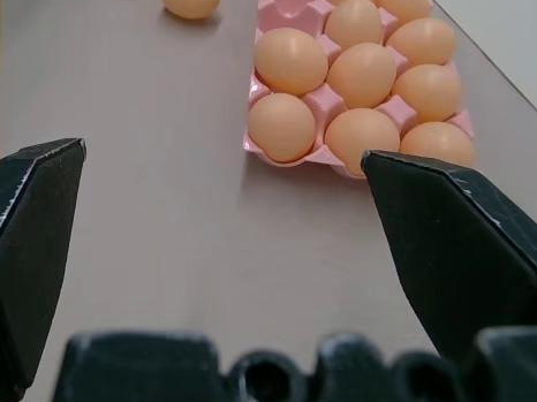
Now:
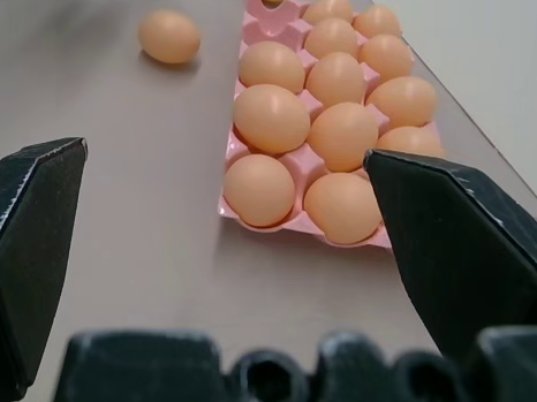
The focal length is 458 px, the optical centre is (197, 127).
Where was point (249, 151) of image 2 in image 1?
[271, 91]
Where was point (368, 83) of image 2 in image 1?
[386, 27]
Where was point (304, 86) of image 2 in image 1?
[323, 32]
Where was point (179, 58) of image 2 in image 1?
[200, 13]
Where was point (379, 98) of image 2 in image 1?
[398, 40]
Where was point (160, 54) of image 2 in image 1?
[182, 10]
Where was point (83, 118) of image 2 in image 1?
[111, 72]
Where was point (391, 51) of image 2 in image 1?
out of view
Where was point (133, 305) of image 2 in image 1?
[166, 235]
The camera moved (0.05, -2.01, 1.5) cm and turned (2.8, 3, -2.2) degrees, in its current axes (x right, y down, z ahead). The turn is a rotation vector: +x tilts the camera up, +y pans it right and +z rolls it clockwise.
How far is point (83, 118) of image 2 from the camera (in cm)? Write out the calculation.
In image 1: (111, 72)
Lens distortion: small
Corrected for the turn = (111, 72) rotated by (-2.8, -3, 2.2) degrees = (88, 90)
Parallax in y = 90 − 118 = -28 px
Pixels from centre = 90 − 127 = -37 px
Depth = (focal length × move down − pixels from centre × move ahead) / parallax = (458 × (-2.01) − (-37) × 1.5) / (-28) = (-920.58 − (-55.5)) / (-28) = -865.08 / (-28) = 30.9 cm
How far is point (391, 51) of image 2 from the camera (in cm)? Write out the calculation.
In image 1: out of view, so can't triangulate
Depth by eye ≈ 33.6 cm
